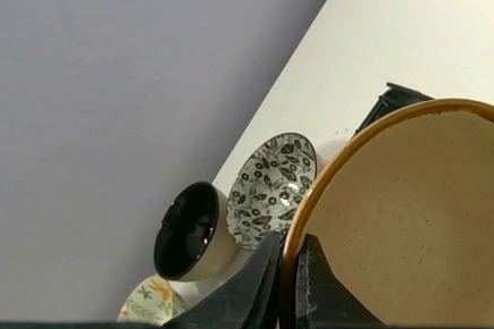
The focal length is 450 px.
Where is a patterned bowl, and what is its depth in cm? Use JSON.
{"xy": [274, 179], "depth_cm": 46.2}
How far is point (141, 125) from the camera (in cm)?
57.5
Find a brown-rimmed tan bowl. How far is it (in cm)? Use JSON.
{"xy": [451, 217], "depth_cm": 15.5}
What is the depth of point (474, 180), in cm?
15.2
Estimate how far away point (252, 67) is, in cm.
62.4
